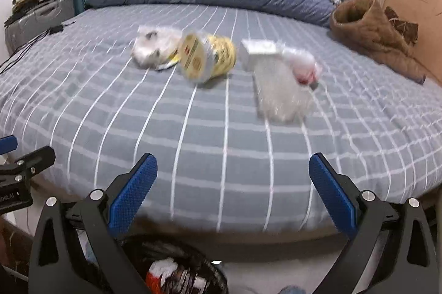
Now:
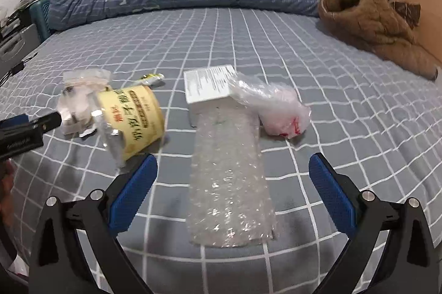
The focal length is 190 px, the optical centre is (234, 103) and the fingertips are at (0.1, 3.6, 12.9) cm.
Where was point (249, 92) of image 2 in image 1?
[287, 51]
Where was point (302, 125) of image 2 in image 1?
[317, 76]
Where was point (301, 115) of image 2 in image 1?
[316, 70]
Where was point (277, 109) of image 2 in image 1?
[302, 63]
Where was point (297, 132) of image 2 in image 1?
[314, 80]
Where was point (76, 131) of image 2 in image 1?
[153, 65]
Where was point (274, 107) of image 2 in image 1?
[301, 62]
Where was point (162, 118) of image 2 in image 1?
[234, 57]
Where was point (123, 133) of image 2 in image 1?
[218, 55]
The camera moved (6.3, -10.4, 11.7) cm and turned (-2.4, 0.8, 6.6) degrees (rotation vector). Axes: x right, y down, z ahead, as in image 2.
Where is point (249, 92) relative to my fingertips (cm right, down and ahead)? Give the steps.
Match in image 1: (287, 51)
Lens distortion: too large to triangulate
Depth by eye ≈ 19.9 cm
Right of the camera = (x - centre x) * depth / focal length = (249 - 234) * 19.9 / 190 = 1.6 cm
Down from the camera = (y - centre y) * depth / focal length = (92 - 103) * 19.9 / 190 = -1.2 cm
From the fingertips = (right, down, depth) - fingertips = (1.6, -1.2, 19.9) - (0.1, 3.6, 12.9) = (1.5, -4.8, 7.0) cm
Between the fingers? no
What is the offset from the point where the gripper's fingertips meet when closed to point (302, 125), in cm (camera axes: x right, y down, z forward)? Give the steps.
Match in image 1: (317, 76)
Lens distortion: too large to triangulate
Depth by eye ≈ 20.4 cm
Right of the camera ≈ 7.7 cm
Down from the camera ≈ 2.4 cm
From the fingertips = (right, down, depth) - fingertips = (7.7, 2.4, 20.4) - (0.1, 3.6, 12.9) = (7.6, -1.2, 7.5) cm
Between the fingers? no
